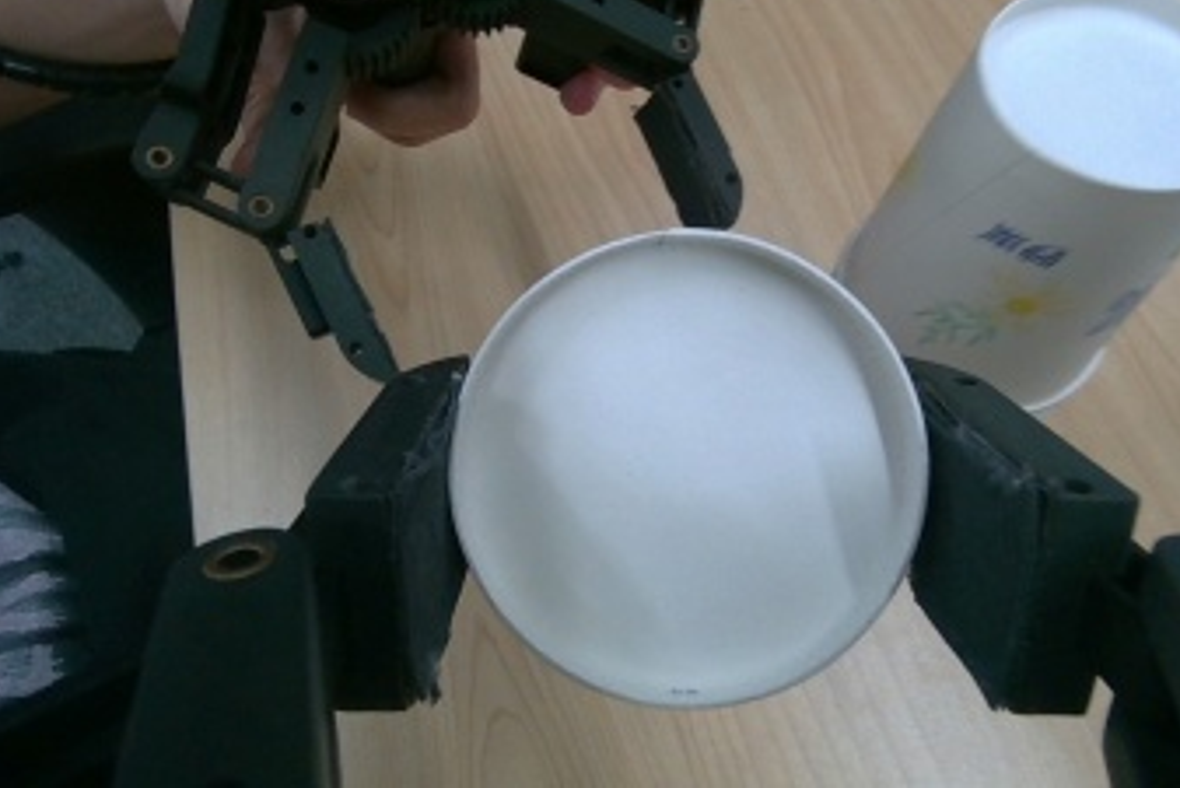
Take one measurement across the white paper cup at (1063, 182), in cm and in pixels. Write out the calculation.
Real span: about 5.6 cm
Edges: (950, 91), (1168, 267)
Span in pixels = sqrt((1168 - 950)^2 + (267 - 91)^2) = 280 px
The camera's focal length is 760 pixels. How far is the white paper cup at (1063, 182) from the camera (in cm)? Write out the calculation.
Depth = focal length * real span / span in pixels = 760 * 5.6 / 280 = 15.2 cm
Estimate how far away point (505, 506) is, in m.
0.088
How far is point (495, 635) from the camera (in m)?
0.273
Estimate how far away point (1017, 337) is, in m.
0.171
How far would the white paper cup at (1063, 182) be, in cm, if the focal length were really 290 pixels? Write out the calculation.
Depth = focal length * real span / span in pixels = 290 * 5.6 / 280 = 5.8 cm
